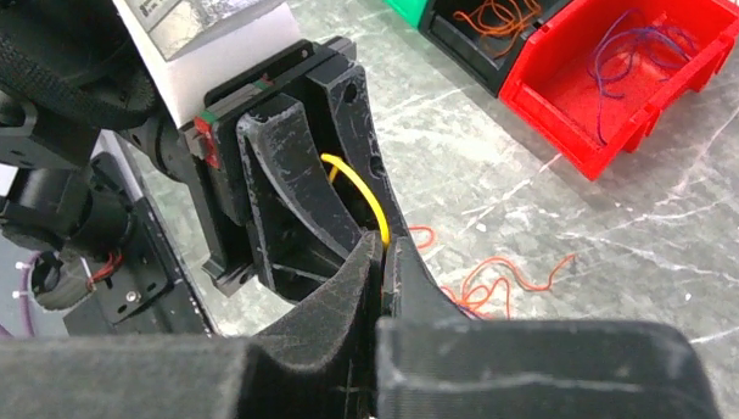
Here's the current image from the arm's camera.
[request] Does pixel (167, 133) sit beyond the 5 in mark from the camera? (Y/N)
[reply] Y.
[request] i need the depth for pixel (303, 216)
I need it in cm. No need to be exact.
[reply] Roughly 19 cm.
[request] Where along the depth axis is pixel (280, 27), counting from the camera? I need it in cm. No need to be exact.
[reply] Roughly 19 cm.
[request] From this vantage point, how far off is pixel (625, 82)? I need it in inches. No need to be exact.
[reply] Roughly 19 in.
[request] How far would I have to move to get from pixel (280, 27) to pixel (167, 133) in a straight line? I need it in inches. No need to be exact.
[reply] Roughly 3 in.
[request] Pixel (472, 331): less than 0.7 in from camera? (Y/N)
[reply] N.
